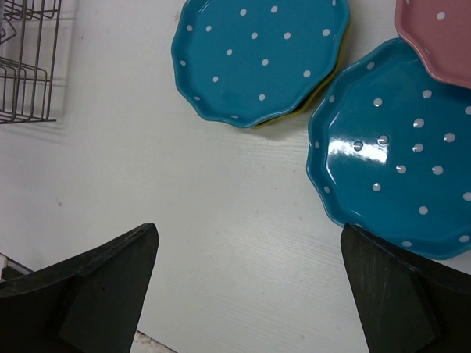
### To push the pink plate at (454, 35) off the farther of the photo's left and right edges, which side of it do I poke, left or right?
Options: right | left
right

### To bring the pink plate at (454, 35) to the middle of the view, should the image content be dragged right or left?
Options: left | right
left

